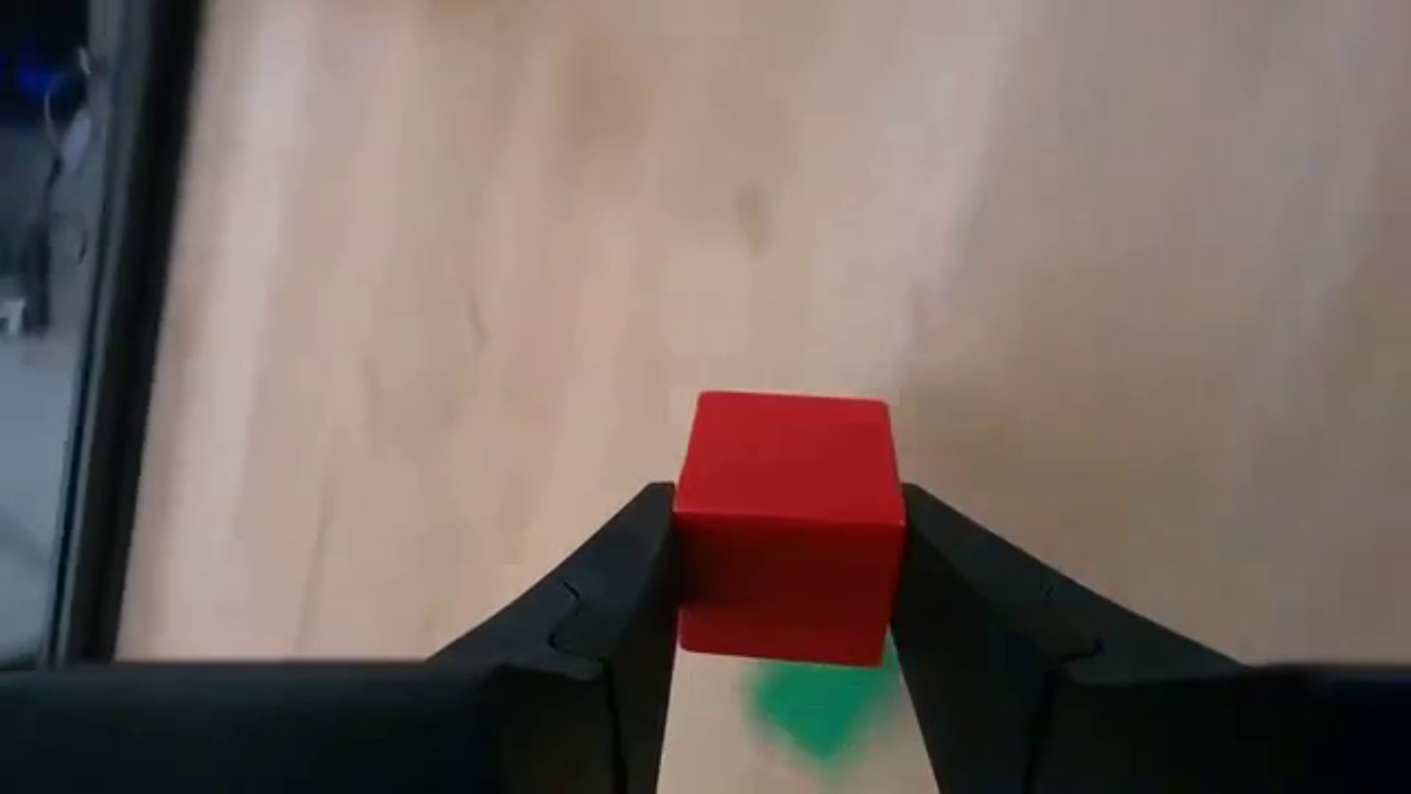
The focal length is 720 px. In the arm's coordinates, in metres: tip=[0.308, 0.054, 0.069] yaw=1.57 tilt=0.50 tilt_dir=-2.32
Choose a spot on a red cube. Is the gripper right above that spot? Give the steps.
Red cube: at (788, 526)
Going straight down, the gripper lands at: (777, 528)
Gap right in the image ≈ 0.007 m
Gap up in the image ≈ 0.004 m
Image right, in the arm's axes = (cos(yaw), sin(yaw)) = (cos(1.57), sin(1.57)) = (0.001, 1.000)
Image up, in the arm's axes = (-sin(yaw), cos(yaw)) = (-1.000, 0.001)
Move = gap right * image right + gap up * image up = 0.007 * (0.001, 1.000) + 0.004 * (-1.000, 0.001) = (-0.004, 0.007) m
Target = tip + move = (0.308, 0.054) + (-0.004, 0.007) = (0.304, 0.061) m
Length of the move = sqrt((-0.004)^2 + 0.007^2) = 0.008 m
Lined up (within 0.02 m)? 0.008 < 0.02, so yes
